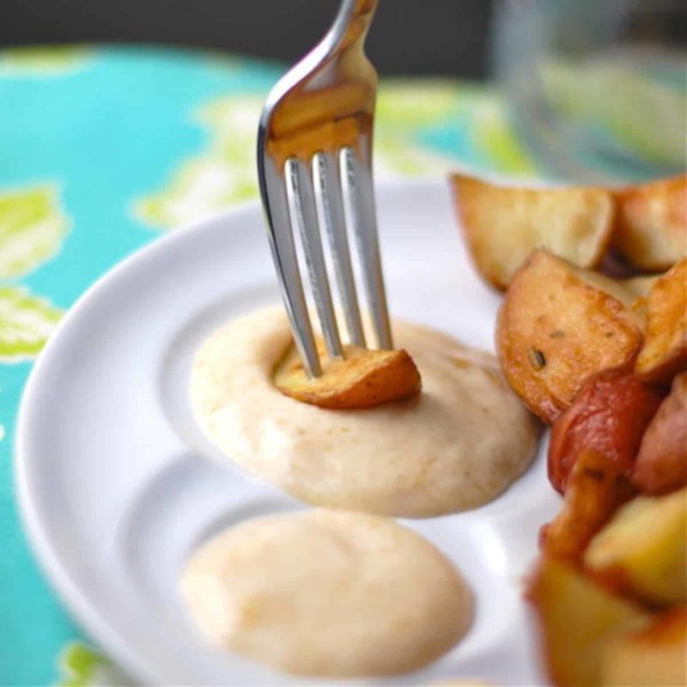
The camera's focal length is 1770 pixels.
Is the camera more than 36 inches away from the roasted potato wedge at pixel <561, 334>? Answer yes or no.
No

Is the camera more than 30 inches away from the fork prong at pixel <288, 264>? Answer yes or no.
No

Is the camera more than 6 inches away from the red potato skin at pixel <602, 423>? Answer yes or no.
Yes

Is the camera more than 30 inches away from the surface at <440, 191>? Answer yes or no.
No

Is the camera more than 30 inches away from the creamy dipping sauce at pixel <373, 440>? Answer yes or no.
No

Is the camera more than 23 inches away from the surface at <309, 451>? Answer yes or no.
No

